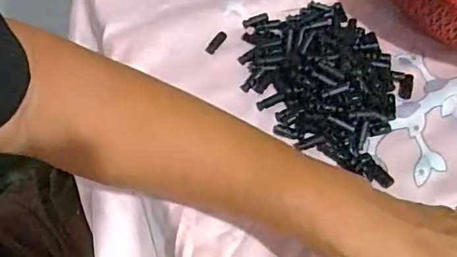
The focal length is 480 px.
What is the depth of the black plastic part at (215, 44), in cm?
44.7
